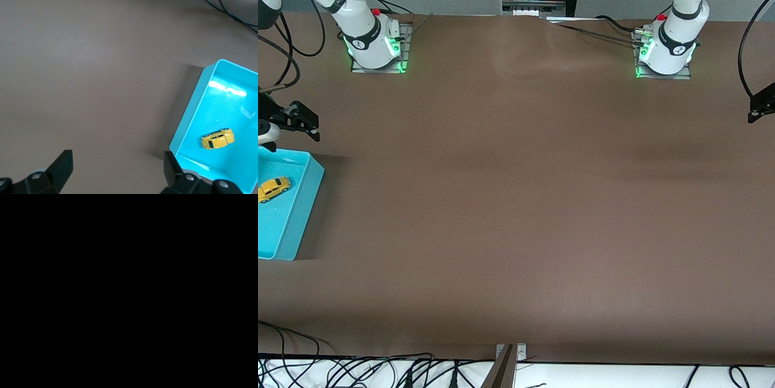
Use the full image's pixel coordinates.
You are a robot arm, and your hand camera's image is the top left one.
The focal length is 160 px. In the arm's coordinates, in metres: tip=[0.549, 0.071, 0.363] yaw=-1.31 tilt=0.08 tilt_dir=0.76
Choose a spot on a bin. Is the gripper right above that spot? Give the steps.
Bin: at (185, 125)
Where the gripper would land: (130, 110)
Error right in the picture ~ 0.166 m
Error up in the picture ~ -0.038 m
Picture right, in the arm's axes = (cos(yaw), sin(yaw)) = (cos(-1.31), sin(-1.31)) = (0.258, -0.966)
Picture up, in the arm's axes = (-sin(yaw), cos(yaw)) = (0.966, 0.258)
Move = error right * picture right + error up * picture up = 0.166 * (0.258, -0.966) + (-0.038) * (0.966, 0.258) = (0.006, -0.170) m
Goal = tip + move = (0.549, 0.071) + (0.006, -0.170) = (0.555, -0.099) m
Length of the move = sqrt(0.006**2 + (-0.170)**2) = 0.170 m
Lined up (within 0.02 m)? 0.170 >= 0.02, so no
